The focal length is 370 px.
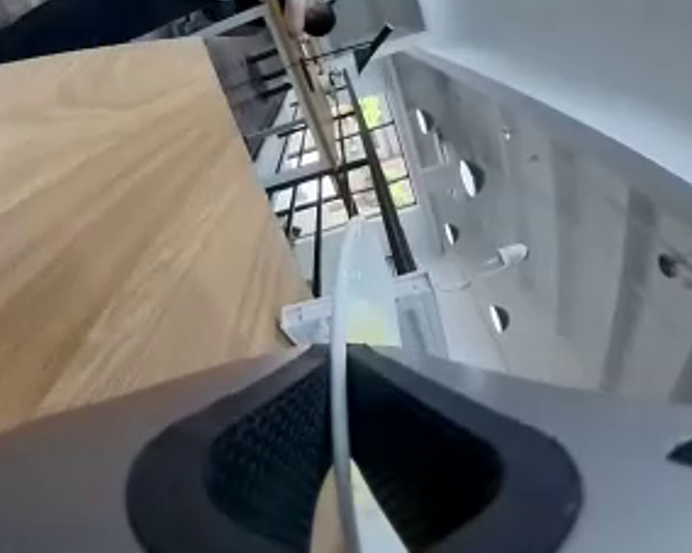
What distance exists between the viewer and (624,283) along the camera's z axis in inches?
170.44

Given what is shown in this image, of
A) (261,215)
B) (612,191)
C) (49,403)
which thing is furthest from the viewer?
(612,191)

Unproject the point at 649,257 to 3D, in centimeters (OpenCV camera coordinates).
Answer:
(343.4, -1.4, 363.2)

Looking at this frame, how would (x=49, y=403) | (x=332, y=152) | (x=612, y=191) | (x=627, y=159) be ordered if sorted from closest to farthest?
(x=49, y=403) → (x=627, y=159) → (x=332, y=152) → (x=612, y=191)

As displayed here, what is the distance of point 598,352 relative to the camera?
5581 mm

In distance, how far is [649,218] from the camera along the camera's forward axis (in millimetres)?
3370

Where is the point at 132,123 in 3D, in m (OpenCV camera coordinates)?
(-0.220, -0.146, 0.318)

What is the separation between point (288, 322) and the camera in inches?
23.70

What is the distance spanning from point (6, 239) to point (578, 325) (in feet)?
23.684

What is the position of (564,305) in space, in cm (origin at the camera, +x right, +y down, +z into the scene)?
(383.5, 67.7, 625.6)

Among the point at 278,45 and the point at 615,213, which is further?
the point at 615,213

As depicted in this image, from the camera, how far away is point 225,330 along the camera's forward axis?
0.442 meters

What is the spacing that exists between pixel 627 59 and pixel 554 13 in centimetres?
145.5

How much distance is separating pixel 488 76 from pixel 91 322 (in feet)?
10.780

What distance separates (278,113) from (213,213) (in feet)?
12.428

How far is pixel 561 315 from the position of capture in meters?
6.465

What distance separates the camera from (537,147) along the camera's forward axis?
494.6cm

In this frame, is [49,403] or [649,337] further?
[649,337]

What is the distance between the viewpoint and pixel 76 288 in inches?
9.24

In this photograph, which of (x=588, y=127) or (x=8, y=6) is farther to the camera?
(x=588, y=127)

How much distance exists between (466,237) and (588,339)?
2963 mm

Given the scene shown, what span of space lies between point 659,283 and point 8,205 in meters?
5.075

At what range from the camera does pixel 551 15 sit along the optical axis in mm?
3346
